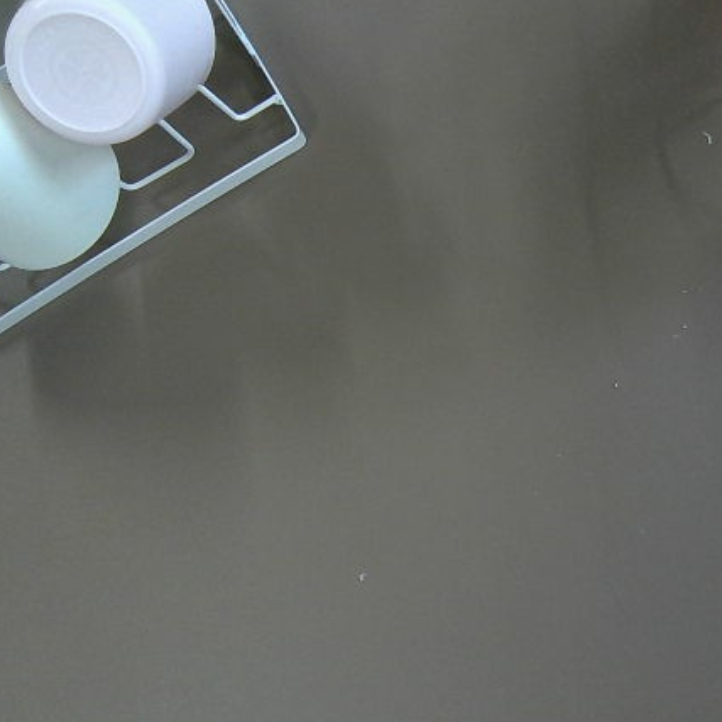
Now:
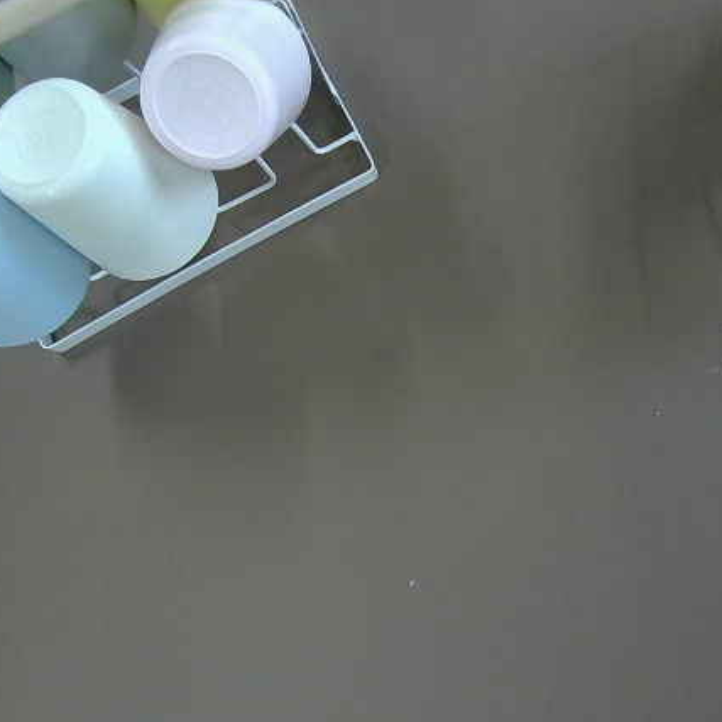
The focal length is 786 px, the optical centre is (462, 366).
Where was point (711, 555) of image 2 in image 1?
[675, 533]
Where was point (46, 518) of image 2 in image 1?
out of view
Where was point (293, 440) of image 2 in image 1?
[228, 432]
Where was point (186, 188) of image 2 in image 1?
[78, 166]
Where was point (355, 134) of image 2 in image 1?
[278, 97]
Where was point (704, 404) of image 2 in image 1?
[664, 374]
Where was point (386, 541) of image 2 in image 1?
[332, 535]
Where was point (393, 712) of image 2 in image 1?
[348, 712]
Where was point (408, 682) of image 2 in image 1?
[362, 680]
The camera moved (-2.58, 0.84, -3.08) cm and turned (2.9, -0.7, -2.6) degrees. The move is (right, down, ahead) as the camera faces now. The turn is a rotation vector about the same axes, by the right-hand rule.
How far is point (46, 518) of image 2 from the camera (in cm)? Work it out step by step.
Same point in image 1: out of view, so can't triangulate
Depth ~ 46.7 cm
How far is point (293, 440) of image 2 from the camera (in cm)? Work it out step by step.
Same point in image 1: (228, 432)
Lens distortion: small
With the camera's turn undone = (228, 432) rotated by (-2.9, 0.7, 2.6) degrees = (234, 461)
Shift in x = 234 - 293 = -59 px
Pixels from centre = 234 - 462 = -228 px
Depth = (focal length * move right - pixels from centre * move ahead) / shift = (786 * (-2.58) - (-228) * (-3.08)) / (-59) = (-2027.88 - 702.24) / (-59) = -2730.12 / (-59) = 46.3 cm
